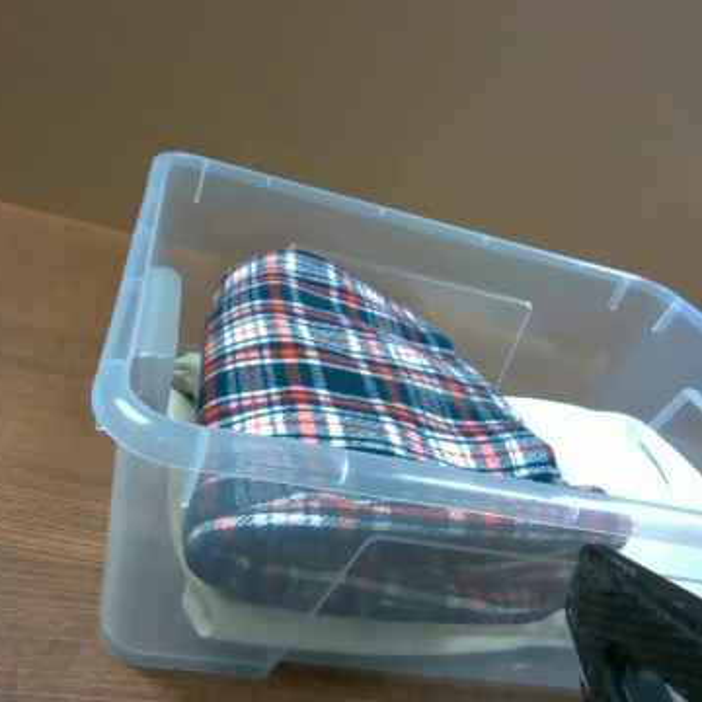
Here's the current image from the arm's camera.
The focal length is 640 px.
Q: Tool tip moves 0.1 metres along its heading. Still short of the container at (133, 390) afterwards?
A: no
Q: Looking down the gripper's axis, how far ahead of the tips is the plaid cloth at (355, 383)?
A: 188 millimetres or so.
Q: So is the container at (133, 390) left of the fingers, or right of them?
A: I'd say left.
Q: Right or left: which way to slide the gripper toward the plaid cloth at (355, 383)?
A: I'd say right.
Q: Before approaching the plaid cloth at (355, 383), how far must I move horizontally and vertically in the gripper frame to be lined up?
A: It's 40 millimetres right and 70 millimetres down in the gripper's frame.
